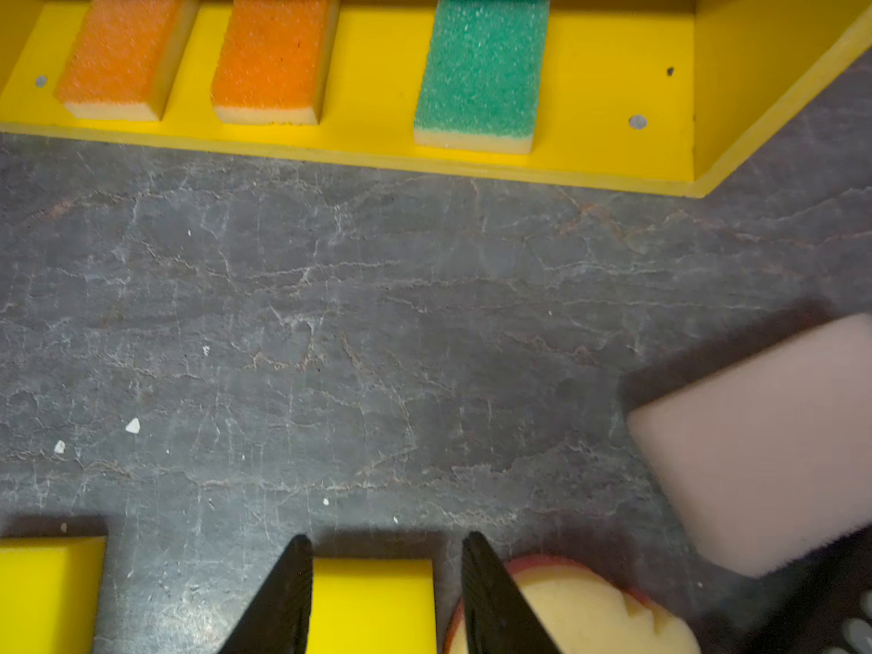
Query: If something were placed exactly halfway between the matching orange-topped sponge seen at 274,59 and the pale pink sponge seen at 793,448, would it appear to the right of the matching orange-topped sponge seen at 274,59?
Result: yes
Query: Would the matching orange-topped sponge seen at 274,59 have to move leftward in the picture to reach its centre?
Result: no
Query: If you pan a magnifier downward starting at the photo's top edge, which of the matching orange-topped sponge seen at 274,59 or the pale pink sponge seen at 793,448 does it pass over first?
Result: the matching orange-topped sponge
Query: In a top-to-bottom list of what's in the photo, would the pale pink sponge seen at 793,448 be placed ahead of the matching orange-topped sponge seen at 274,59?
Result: no
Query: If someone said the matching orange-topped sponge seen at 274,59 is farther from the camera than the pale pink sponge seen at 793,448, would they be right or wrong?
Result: right
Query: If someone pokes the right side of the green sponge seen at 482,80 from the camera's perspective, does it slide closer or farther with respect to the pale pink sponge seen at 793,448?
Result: farther
